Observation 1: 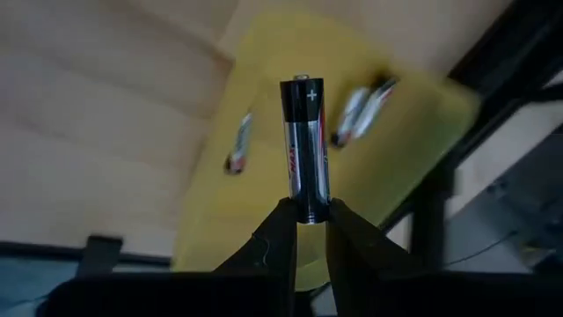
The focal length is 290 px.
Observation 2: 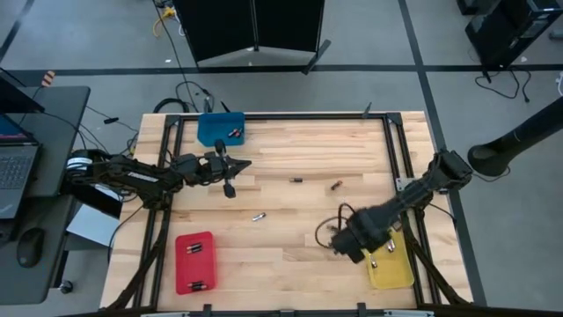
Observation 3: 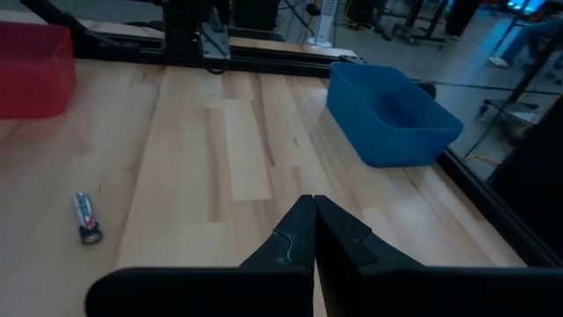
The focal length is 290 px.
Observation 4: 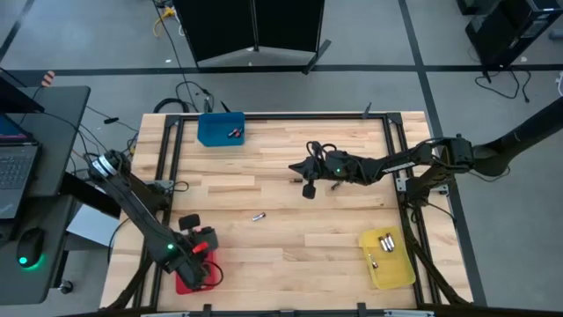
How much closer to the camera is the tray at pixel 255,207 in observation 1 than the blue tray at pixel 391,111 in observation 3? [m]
0.237 meters.
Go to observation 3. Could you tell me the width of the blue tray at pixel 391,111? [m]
0.193 meters.
